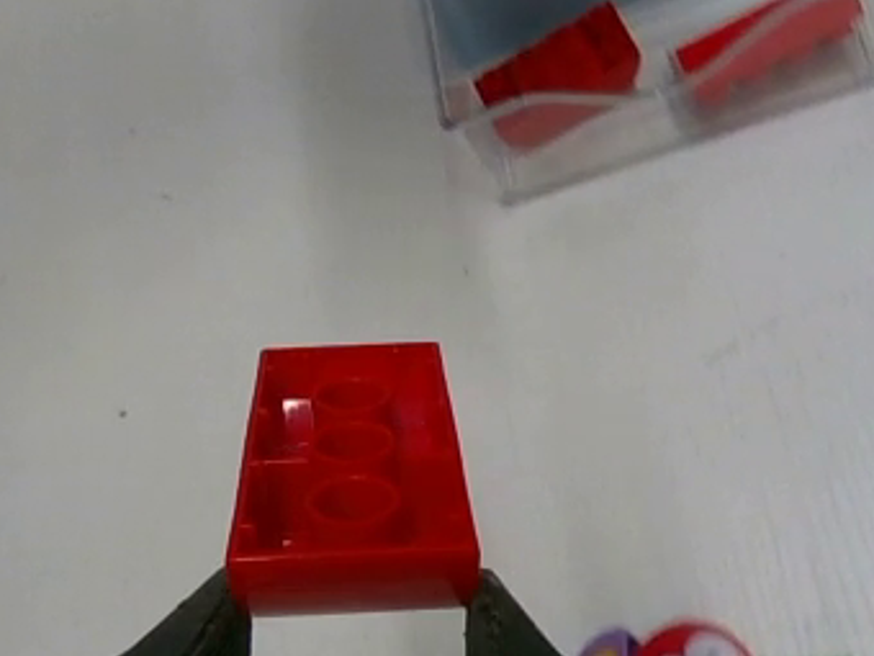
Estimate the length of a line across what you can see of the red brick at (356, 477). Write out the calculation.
Physical span ≈ 3.2 cm
Endpoints: (241, 483), (464, 473)
Apparent span = sqrt((464 - 241)^2 + (483 - 473)^2) = 223 px
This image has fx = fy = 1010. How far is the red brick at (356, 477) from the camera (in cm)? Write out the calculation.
Distance = focal length * physical span / apparent span = 1010 * 3.2 / 223 = 14.5 cm
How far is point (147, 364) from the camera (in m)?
0.478
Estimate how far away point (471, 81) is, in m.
0.426
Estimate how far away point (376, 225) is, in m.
0.447
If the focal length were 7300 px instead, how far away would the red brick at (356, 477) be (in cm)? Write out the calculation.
Distance = focal length * physical span / apparent span = 7300 * 3.2 / 223 = 104.8 cm
